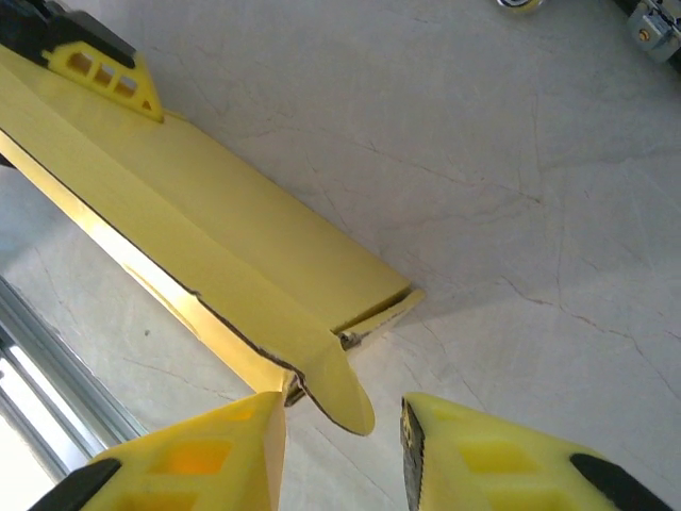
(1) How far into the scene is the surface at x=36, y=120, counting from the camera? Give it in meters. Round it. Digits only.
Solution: 0.14
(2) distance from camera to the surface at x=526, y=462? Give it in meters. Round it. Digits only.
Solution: 0.07
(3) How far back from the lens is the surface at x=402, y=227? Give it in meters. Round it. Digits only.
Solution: 0.25
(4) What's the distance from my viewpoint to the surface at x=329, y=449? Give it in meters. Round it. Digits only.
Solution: 0.26
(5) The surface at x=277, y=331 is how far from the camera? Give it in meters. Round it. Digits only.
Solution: 0.11
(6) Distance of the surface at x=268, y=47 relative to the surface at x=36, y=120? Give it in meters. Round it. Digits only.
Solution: 0.17
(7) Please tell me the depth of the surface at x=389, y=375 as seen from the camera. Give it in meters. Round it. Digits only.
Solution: 0.25
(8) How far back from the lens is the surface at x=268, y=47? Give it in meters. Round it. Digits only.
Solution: 0.28
